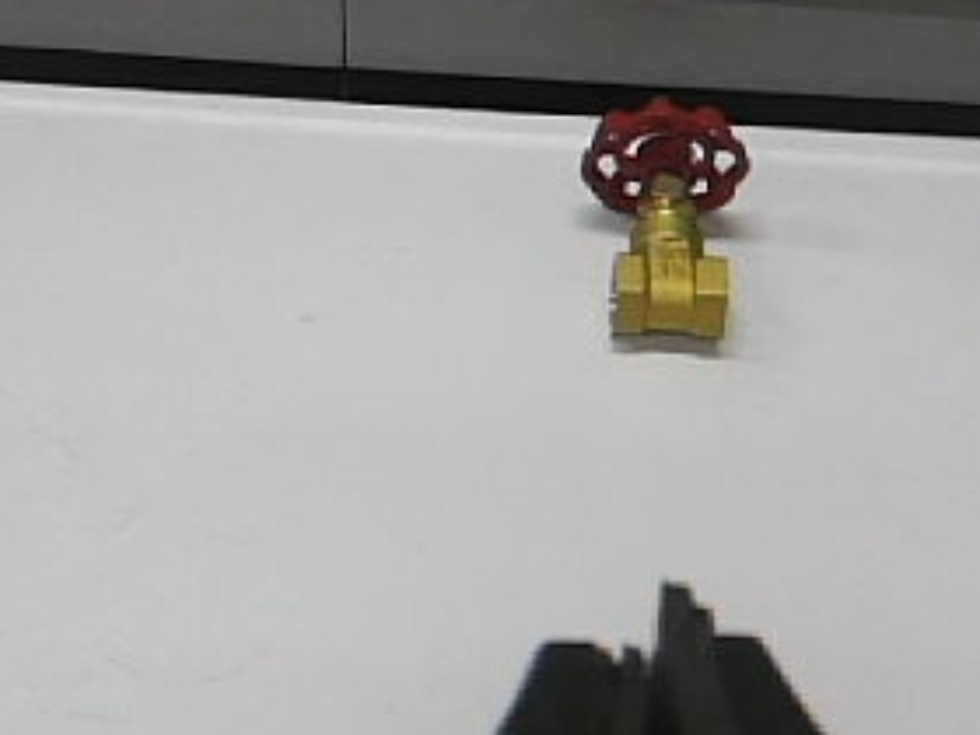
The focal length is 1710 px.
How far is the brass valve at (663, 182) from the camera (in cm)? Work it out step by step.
Real size ≈ 7.2 cm
Edges: (658, 329), (667, 98)
Apparent size = √((667 − 658)² + (329 − 98)²) = 231 px
Depth = focal length × real size / apparent size = 1710 × 7.2 / 231 = 53.3 cm
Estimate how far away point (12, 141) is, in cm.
55.8
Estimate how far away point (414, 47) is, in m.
0.591
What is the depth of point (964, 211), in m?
0.576
